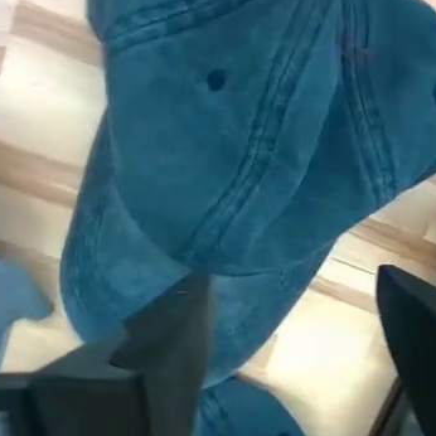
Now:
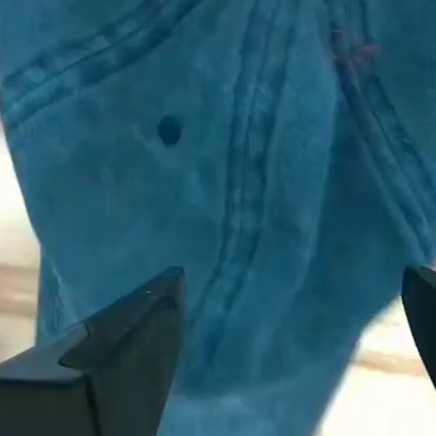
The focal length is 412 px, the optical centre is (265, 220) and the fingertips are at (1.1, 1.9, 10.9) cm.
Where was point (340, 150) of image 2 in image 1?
[333, 116]
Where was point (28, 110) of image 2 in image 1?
[126, 44]
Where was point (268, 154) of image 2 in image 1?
[287, 107]
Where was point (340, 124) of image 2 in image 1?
[336, 98]
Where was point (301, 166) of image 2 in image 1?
[307, 120]
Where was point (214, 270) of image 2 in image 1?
[231, 181]
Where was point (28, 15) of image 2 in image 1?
out of view
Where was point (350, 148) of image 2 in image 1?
[339, 114]
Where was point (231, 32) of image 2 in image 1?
[279, 19]
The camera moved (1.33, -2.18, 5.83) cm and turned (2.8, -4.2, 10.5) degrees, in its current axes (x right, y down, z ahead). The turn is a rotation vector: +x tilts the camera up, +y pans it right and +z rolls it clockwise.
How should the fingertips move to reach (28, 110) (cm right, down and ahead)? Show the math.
Match in image 1: (126, 44)
Lens distortion: small
With the camera's turn undone = (126, 44) rotated by (-2.8, 4.2, -10.5) degrees = (134, 95)
Shift in x = 134 - 28 = 106 px
Pixels from centre = 134 - 265 = -131 px
Depth = (focal length · move right - pixels from centre · move ahead) / shift = (412 · 1.33 - (-131) · 5.83) / 106 = (547.96 - (-763.73)) / 106 = 1311.69 / 106 = 12.4 cm
Right of the camera = (x - centre x) · depth / focal length = (28 - 265) · 12.4 / 412 = -7.1 cm
Down from the camera = (y - centre y) · depth / focal length = (110 - 220) · 12.4 / 412 = -3.3 cm
From the fingertips = (right, down, depth) - fingertips = (-7.1, -3.3, 12.4) - (1.1, 1.9, 10.9) = (-8.2, -5.2, 1.5) cm
Between the fingers? no
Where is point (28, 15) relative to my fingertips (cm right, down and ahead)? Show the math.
Match in image 1: out of view, so can't triangulate
Depth by eye ≈ 11.3 cm
Right of the camera = (x - centre x) · depth / focal length = (28 - 265) · 11.3 / 412 = -6.5 cm
Down from the camera = (y - centre y) · depth / focal length = (15 - 220) · 11.3 / 412 = -5.6 cm
From the fingertips = (right, down, depth) - fingertips = (-6.5, -5.6, 11.3) - (1.1, 1.9, 10.9) = (-7.6, -7.5, 0.4) cm
Between the fingers? no
